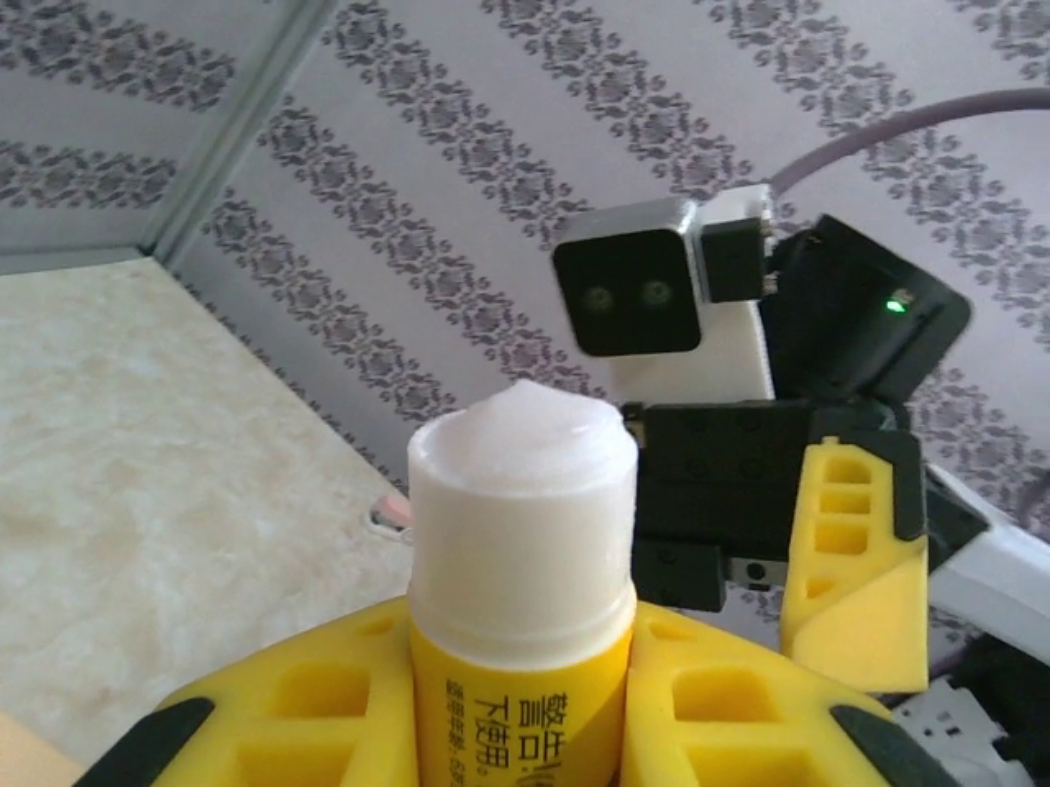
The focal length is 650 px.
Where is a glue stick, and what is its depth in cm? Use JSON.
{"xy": [522, 576], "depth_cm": 6.1}
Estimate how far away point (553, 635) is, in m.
0.063
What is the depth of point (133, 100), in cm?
60.4
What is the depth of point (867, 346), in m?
0.233
